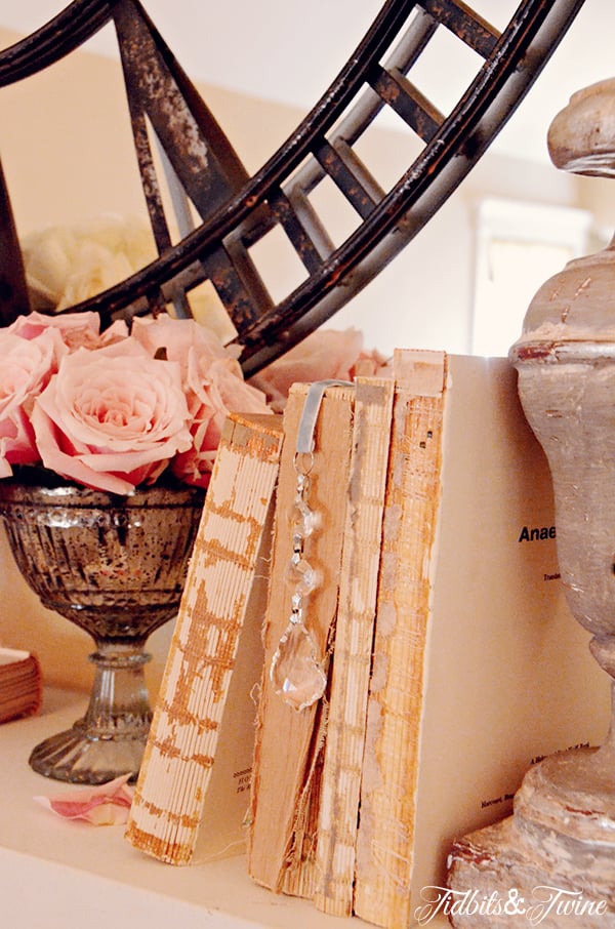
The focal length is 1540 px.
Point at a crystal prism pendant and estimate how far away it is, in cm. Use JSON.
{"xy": [297, 668], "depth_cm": 60.3}
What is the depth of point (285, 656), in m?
0.61
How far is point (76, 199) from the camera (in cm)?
92.3
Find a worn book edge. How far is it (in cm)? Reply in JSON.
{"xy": [206, 641], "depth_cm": 63.2}
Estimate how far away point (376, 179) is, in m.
0.80
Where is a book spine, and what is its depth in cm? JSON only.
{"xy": [352, 649], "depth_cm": 59.1}
